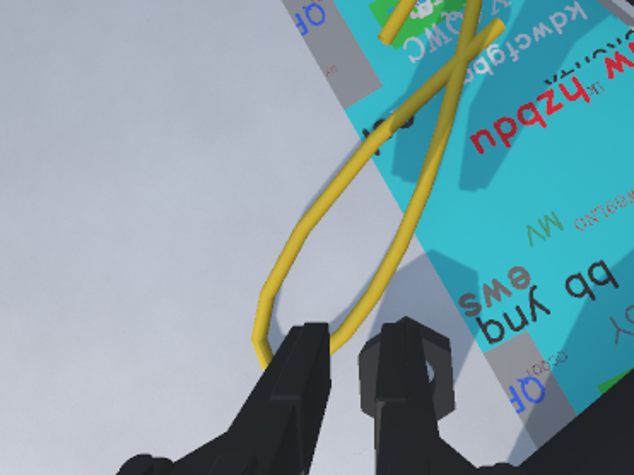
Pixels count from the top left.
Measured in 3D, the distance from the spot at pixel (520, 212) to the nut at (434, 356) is 0.06 m.
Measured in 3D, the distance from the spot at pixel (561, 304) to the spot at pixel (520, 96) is 0.08 m.
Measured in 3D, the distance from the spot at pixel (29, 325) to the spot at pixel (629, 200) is 0.25 m.
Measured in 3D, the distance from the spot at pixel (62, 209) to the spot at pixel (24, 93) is 0.06 m.
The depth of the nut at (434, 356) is 0.13 m.
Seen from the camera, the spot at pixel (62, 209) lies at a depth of 0.19 m.
